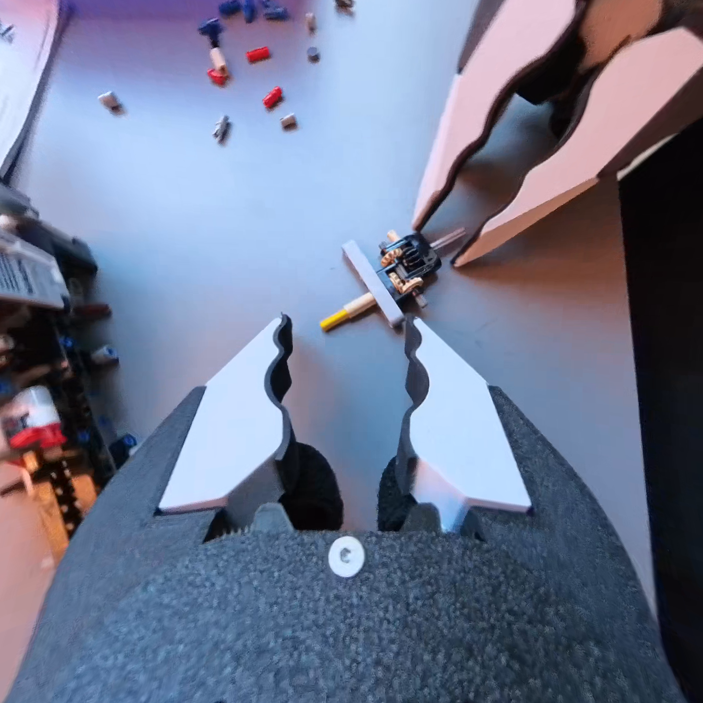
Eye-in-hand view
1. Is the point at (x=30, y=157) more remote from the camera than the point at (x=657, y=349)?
Yep
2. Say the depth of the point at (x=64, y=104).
19.6 cm
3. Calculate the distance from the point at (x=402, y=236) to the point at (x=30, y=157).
24.2 cm
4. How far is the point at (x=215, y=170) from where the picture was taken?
18.2 cm
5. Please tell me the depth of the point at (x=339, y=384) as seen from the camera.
15.3 cm
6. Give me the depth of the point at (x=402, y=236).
16.9 cm
